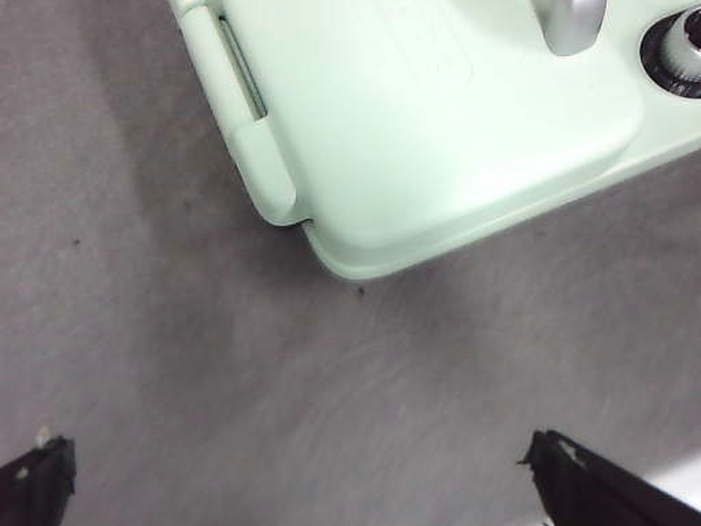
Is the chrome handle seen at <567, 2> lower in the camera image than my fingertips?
no
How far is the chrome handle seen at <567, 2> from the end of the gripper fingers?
9.8 in
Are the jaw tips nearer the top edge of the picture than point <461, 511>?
yes
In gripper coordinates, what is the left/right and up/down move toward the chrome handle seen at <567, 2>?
4.5 in right, then 3.9 in up
